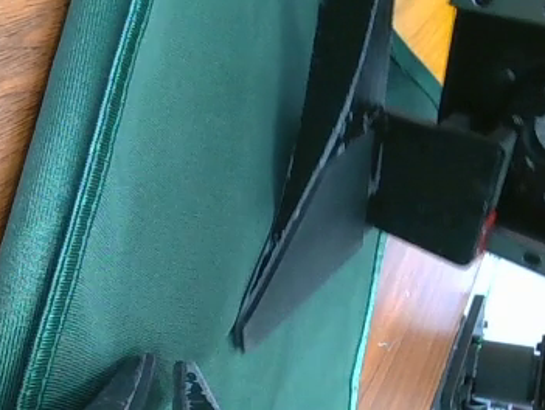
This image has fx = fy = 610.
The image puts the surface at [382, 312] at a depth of 36.1 cm.
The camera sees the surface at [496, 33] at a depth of 19.6 cm.
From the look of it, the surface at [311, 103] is 19.9 cm from the camera.
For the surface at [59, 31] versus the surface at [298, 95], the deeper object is the surface at [298, 95].
